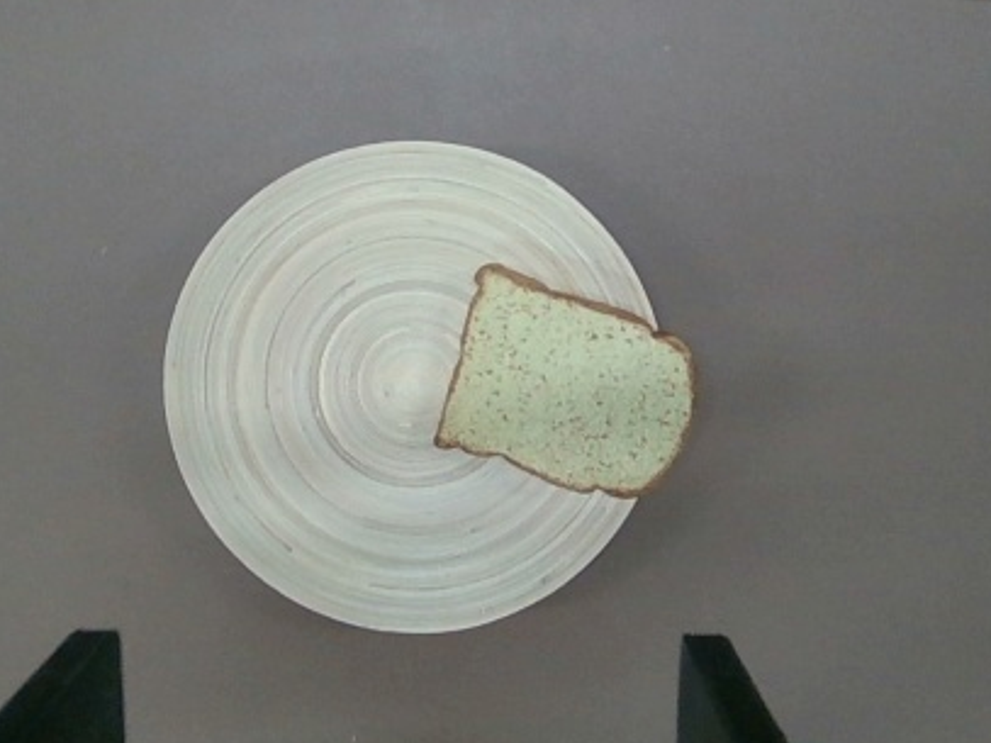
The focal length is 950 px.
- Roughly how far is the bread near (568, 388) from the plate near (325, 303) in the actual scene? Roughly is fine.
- 16 cm
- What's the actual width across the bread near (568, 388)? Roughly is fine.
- 14 cm
